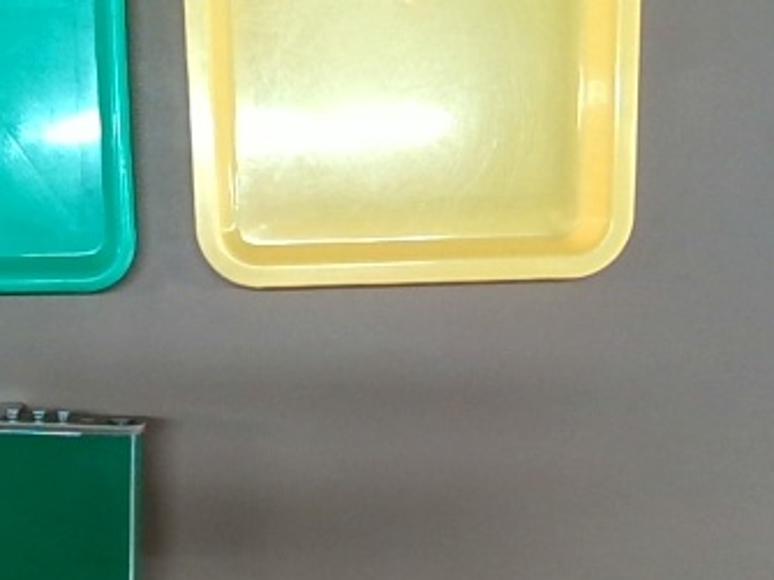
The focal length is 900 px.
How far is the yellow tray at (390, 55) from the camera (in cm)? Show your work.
Physical span ≈ 26.3 cm
Endpoints: (190, 55), (636, 55)
Apparent span = 636 − 190 = 446 px
Distance = focal length × physical span / apparent span = 900 × 26.3 / 446 = 53.1 cm
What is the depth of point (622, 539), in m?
0.599
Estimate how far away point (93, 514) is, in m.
0.518
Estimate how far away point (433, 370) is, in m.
0.576
